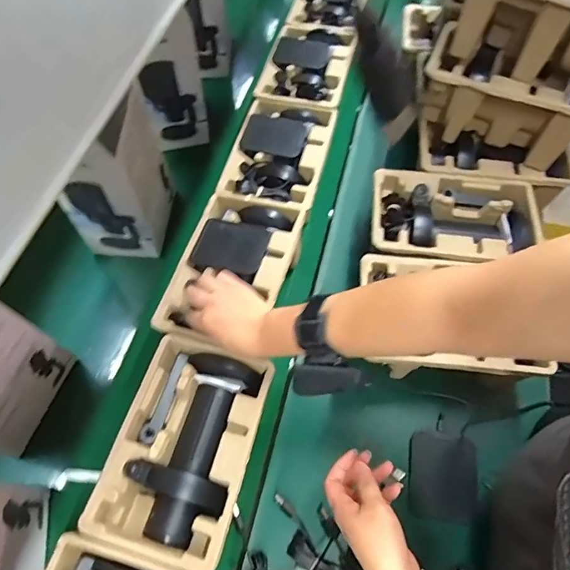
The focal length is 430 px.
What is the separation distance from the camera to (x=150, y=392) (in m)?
0.508

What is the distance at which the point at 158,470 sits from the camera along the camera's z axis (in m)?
0.476

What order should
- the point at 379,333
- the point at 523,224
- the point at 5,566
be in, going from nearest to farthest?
the point at 379,333, the point at 5,566, the point at 523,224

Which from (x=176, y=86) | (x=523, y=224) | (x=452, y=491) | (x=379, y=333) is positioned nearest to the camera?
(x=379, y=333)

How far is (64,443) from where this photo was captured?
0.598 m

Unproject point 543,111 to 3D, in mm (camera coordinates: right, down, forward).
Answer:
(353, -238, 594)

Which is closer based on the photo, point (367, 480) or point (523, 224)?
point (367, 480)

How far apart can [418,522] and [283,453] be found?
7.15 inches

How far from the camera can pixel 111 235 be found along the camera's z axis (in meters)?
0.699

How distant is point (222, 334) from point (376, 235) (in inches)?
10.44

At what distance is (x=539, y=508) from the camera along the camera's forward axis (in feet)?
1.229

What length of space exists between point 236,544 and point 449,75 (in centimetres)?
66.8

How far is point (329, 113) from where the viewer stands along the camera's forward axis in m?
0.728

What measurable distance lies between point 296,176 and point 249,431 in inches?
15.07

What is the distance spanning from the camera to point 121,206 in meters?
0.579

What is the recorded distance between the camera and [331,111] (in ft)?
2.396

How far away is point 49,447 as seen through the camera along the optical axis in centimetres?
58.3

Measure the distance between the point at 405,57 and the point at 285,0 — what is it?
85.6 cm

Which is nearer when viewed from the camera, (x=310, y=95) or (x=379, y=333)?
(x=379, y=333)

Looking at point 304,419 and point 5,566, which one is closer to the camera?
point 5,566

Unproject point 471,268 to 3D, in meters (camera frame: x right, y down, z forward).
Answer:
(0.146, -0.013, 0.339)

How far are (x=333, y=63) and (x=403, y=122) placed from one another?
0.174m

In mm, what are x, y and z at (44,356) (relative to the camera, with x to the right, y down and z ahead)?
(-317, 94, 560)
